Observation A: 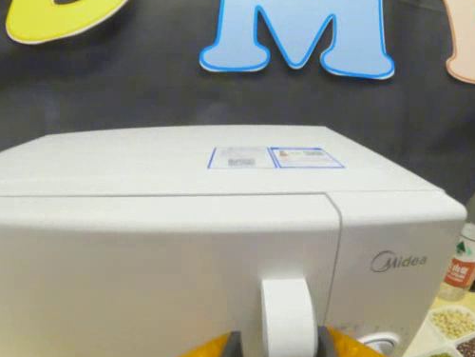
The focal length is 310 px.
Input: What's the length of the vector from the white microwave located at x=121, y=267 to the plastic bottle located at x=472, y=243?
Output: 431 millimeters
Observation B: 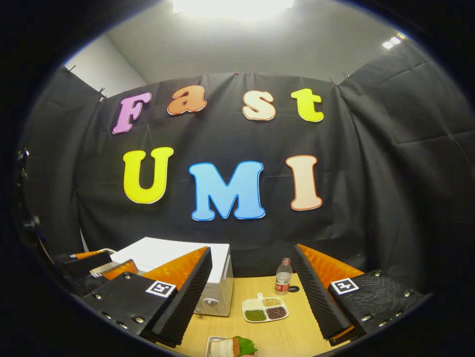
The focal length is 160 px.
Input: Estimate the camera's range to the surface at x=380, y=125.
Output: 543 millimeters
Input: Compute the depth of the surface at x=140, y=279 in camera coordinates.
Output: 64 millimeters
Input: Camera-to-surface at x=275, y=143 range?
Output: 768 millimeters
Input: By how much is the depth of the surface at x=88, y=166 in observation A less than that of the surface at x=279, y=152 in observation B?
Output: 577 millimeters
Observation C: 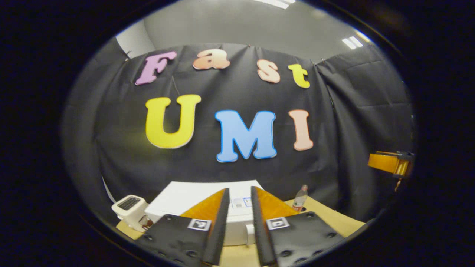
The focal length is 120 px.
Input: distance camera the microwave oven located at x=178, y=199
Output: 339 millimeters
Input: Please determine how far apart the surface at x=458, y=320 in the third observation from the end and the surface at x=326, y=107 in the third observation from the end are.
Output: 454 millimeters
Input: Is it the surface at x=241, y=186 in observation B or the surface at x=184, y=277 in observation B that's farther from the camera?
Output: the surface at x=241, y=186 in observation B
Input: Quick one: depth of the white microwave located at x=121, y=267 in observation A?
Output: 126 millimeters
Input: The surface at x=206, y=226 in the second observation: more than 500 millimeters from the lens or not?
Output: yes
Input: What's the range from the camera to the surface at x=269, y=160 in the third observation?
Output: 674 millimeters
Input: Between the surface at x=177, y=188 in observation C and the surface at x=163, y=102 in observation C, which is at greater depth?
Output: the surface at x=163, y=102 in observation C
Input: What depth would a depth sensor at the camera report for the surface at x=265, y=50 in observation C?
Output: 788 millimeters
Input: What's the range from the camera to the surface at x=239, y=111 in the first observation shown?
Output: 500 millimeters
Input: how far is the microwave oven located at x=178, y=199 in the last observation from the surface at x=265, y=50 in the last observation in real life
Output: 1325 millimeters
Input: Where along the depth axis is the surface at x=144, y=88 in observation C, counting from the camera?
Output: 539 millimeters
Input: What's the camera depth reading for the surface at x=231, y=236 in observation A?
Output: 121 millimeters
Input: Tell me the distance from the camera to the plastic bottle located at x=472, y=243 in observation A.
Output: 322 millimeters
